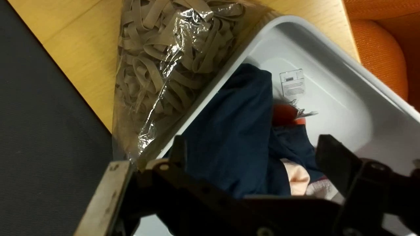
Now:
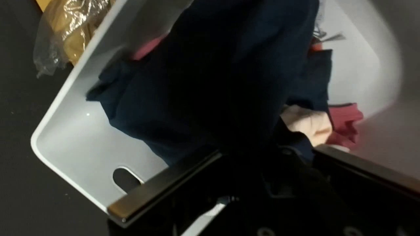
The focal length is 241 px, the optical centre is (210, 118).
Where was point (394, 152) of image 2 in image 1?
hidden
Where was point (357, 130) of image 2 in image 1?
hidden
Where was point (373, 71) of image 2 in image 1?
[352, 123]
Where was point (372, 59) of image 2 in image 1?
[350, 115]
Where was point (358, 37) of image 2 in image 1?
[337, 103]
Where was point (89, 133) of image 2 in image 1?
hidden
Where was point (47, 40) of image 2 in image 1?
[128, 157]
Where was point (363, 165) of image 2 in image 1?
on the gripper
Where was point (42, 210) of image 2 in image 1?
out of view
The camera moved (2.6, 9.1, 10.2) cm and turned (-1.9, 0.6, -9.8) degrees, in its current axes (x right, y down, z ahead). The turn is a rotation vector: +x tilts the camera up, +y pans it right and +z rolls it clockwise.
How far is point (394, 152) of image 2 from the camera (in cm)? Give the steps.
In image 1: hidden, so can't triangulate
Depth ≈ 24.9 cm
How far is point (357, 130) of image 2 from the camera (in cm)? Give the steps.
In image 1: hidden, so can't triangulate
Depth ≈ 30.7 cm
